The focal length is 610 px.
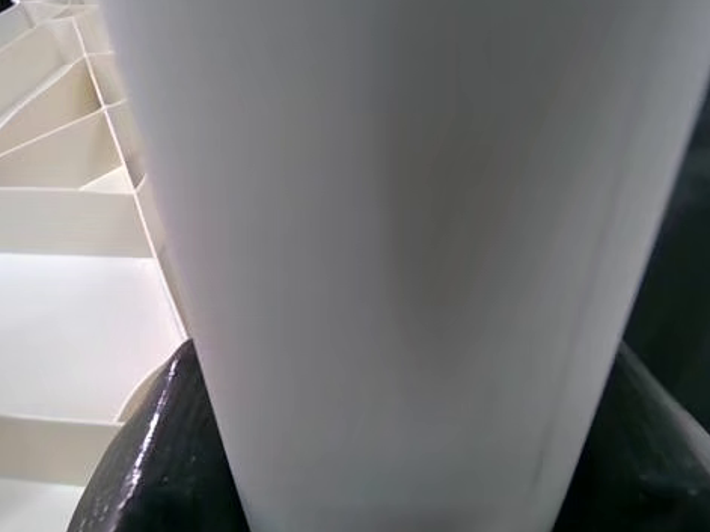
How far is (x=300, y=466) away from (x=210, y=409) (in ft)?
0.044

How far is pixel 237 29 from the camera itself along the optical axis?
0.048 m

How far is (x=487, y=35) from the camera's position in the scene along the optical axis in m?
0.046

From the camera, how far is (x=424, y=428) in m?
0.053

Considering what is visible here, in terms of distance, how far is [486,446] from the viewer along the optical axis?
5.4 cm

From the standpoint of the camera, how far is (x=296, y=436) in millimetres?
55

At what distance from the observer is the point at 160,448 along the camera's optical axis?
0.194 feet

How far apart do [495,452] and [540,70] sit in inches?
1.29

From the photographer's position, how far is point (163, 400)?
6.4 centimetres

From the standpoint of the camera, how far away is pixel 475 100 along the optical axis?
49mm

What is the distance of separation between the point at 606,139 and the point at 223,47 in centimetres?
3.3

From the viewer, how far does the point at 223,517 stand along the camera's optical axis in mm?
61

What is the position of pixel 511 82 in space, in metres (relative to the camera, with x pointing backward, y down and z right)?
(-0.048, -0.014, 0.012)

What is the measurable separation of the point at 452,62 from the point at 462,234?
0.015 metres

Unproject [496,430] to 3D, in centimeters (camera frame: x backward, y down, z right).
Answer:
(-5.4, 1.4, 1.2)

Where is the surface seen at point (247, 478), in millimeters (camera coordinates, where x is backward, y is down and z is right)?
(-61, 21, -11)

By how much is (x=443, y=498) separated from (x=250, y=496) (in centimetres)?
2.0

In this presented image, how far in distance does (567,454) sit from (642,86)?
0.034 meters
